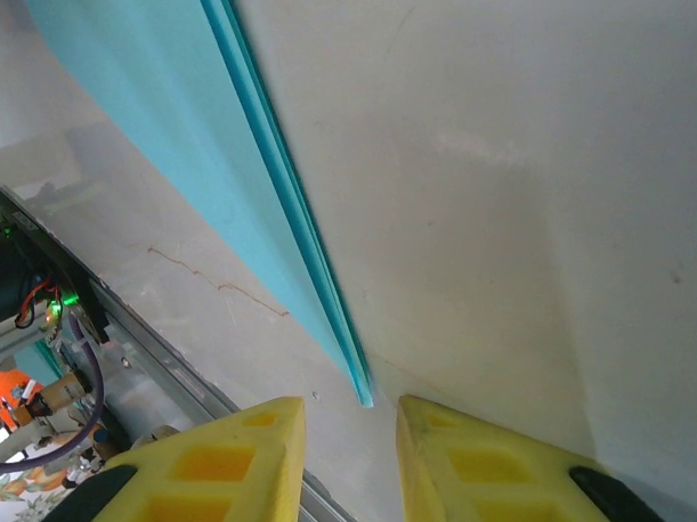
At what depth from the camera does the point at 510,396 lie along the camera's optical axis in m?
0.07

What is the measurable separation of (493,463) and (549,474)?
11 mm

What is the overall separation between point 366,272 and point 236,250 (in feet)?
0.15

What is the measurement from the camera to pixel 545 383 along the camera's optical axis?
63 mm

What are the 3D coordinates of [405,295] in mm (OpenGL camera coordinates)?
(10, -6, -76)

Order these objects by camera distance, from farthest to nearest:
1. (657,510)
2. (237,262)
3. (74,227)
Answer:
1. (74,227)
2. (237,262)
3. (657,510)

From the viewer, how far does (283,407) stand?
0.274 feet

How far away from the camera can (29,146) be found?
0.736ft

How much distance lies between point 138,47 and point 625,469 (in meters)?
0.12

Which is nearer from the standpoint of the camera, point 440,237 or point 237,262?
point 440,237

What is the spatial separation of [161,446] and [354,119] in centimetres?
5.9

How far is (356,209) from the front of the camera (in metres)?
0.07

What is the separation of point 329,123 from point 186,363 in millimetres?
177

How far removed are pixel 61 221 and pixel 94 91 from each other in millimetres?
165

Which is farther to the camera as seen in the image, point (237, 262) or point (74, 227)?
point (74, 227)

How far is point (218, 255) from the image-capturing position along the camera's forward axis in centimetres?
12.3

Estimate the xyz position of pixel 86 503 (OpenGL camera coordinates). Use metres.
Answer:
(-0.033, -0.031, -0.056)

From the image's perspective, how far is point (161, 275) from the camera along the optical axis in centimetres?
17.0

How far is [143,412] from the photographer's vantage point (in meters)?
0.43

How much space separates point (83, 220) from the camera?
0.22 metres

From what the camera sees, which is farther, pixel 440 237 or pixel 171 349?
pixel 171 349

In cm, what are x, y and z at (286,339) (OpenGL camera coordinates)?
(-1.6, -2.1, -11.8)

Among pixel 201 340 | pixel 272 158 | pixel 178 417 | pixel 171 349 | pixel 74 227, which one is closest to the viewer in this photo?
pixel 272 158
